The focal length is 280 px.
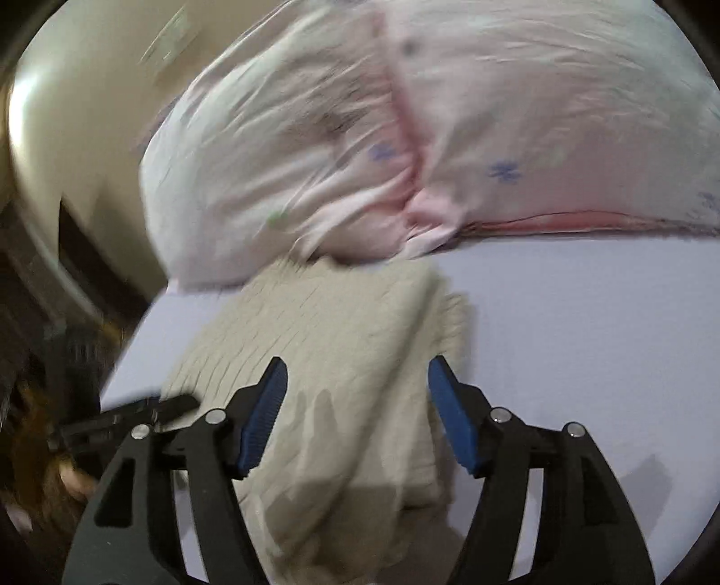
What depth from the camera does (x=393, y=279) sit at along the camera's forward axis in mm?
212

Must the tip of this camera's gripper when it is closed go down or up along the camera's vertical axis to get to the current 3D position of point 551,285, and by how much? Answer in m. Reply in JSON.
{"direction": "up", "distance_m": 0.045}

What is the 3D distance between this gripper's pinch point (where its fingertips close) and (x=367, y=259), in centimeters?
17.4

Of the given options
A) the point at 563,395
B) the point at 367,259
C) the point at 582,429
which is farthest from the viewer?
the point at 367,259

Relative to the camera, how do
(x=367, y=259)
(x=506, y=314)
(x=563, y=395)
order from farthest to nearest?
1. (x=367, y=259)
2. (x=506, y=314)
3. (x=563, y=395)

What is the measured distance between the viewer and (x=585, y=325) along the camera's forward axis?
0.525 ft

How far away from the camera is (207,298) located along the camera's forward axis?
0.35 metres

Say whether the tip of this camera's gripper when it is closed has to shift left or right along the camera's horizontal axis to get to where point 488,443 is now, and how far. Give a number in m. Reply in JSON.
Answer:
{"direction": "right", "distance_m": 0.037}

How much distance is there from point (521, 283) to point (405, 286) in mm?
101

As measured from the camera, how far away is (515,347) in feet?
0.57

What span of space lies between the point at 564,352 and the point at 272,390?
18.8 cm

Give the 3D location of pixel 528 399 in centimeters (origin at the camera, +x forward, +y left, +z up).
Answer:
(14.9, -10.9, -6.8)

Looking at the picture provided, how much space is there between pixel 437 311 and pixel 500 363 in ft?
0.20

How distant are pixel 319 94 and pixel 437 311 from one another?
0.738 feet

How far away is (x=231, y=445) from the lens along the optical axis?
0.07 metres

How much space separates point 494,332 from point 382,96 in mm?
233

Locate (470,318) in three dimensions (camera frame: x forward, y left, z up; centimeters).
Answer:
(20.3, -8.3, -1.7)

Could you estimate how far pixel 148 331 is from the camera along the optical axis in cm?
36.7

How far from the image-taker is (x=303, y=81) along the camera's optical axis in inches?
8.12

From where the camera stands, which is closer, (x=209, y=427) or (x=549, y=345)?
(x=209, y=427)

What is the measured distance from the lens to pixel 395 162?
0.803 ft

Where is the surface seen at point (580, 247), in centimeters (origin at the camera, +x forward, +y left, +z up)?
(20.0, -20.6, 4.5)

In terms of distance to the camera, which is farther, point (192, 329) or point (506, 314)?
point (192, 329)

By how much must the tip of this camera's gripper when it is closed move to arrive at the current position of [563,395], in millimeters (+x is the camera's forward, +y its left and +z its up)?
(10, -132, -30)

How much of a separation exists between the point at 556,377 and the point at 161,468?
215 mm

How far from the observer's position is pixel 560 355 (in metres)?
0.16

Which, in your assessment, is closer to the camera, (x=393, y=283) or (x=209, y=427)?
(x=209, y=427)
